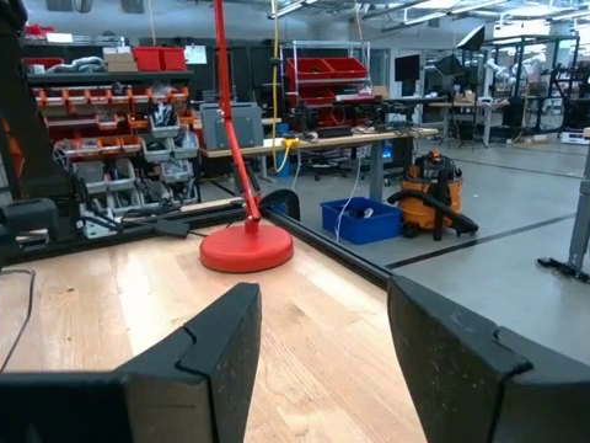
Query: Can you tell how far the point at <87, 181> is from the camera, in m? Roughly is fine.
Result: Approximately 2.0 metres.
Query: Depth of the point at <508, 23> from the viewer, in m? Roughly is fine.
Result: Approximately 5.1 metres.
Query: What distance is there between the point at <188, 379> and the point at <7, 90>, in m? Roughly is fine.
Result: Approximately 0.6 metres.
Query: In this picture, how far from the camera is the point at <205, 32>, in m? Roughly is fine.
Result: Approximately 4.6 metres.
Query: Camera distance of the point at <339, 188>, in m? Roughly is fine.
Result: Approximately 3.9 metres.
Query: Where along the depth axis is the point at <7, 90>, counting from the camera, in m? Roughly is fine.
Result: Approximately 0.5 metres.
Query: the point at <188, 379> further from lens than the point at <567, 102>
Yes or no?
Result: No.
